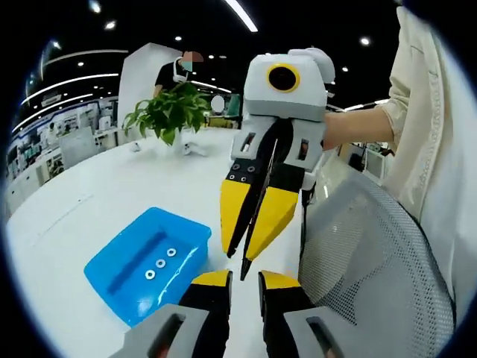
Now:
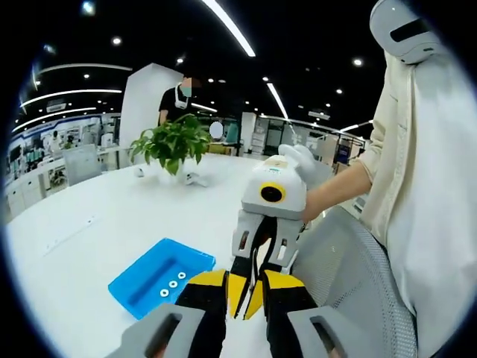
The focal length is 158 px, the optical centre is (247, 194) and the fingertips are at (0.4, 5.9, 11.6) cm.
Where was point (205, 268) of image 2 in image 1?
[199, 240]
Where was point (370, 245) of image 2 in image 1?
[399, 215]
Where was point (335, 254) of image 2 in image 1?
[355, 227]
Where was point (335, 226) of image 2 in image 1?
[353, 193]
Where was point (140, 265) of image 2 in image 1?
[121, 241]
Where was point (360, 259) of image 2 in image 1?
[386, 233]
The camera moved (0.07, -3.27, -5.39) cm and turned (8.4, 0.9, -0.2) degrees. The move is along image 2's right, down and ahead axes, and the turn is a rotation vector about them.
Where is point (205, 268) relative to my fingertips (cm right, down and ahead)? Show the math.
Same point in image 1: (199, 240)
Lens distortion: too large to triangulate
Depth by eye ≈ 26.2 cm
Right of the camera ≈ -7.8 cm
Down from the camera ≈ 13.7 cm
Offset = (right, down, depth) - fingertips = (-7.8, 13.7, 26.2) - (0.4, 5.9, 11.6) = (-8.2, 7.8, 14.6) cm
If I closed now, would that point be between the fingertips? no
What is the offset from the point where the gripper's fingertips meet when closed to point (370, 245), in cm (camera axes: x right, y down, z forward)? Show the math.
Same point in image 1: (399, 215)
Lens distortion: too large to triangulate
Depth by eye ≈ 18.4 cm
Right of the camera ≈ 19.6 cm
Down from the camera ≈ 8.1 cm
Offset = (right, down, depth) - fingertips = (19.6, 8.1, 18.4) - (0.4, 5.9, 11.6) = (19.2, 2.2, 6.8) cm
If I closed now, would that point be between the fingertips? no
